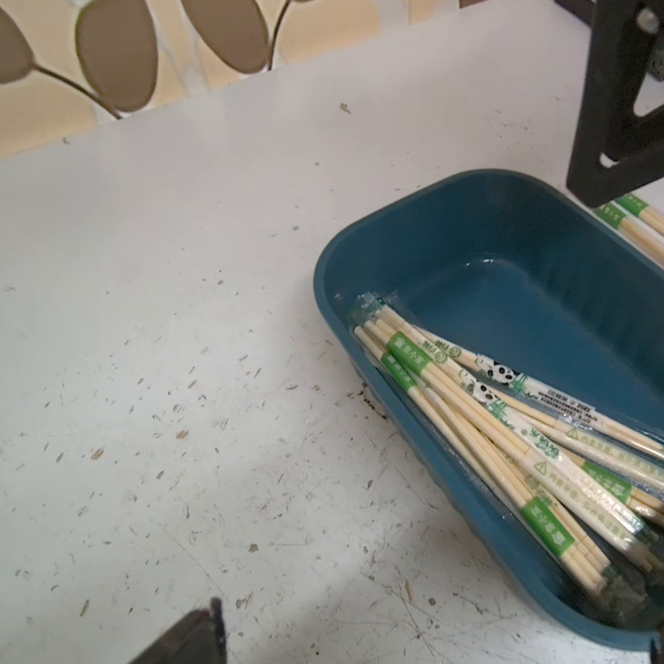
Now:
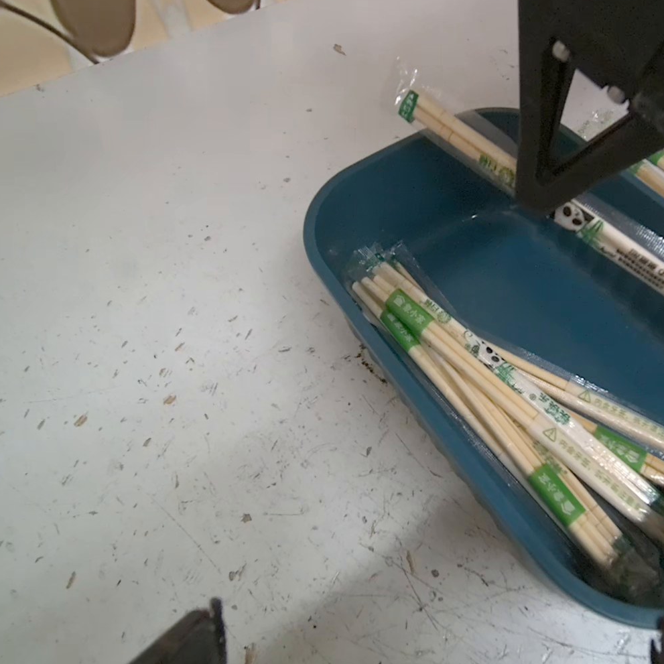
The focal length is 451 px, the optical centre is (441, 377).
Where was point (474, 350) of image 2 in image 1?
[469, 388]
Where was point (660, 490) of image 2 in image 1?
[645, 521]
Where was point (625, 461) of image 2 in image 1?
[611, 493]
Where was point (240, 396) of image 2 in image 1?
[249, 431]
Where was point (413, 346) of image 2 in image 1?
[412, 386]
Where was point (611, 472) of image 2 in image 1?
[598, 503]
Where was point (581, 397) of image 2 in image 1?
[569, 434]
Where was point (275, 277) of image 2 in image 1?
[283, 318]
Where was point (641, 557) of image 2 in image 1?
[628, 584]
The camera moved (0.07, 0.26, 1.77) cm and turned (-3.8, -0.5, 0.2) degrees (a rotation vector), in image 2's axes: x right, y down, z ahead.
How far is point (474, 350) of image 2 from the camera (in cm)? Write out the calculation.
In image 1: (469, 388)
Lens distortion: small
With the camera's turn undone = (469, 388) rotated by (3.8, 0.5, -0.2) degrees = (473, 358)
Shift in y = 358 - 350 = 8 px, too small to triangulate
Depth by eye ≈ 25.6 cm
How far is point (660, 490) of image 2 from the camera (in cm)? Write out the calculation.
In image 1: (645, 521)
Lens distortion: small, but non-square pixels can throw off triangulation
Depth by eye ≈ 22.8 cm
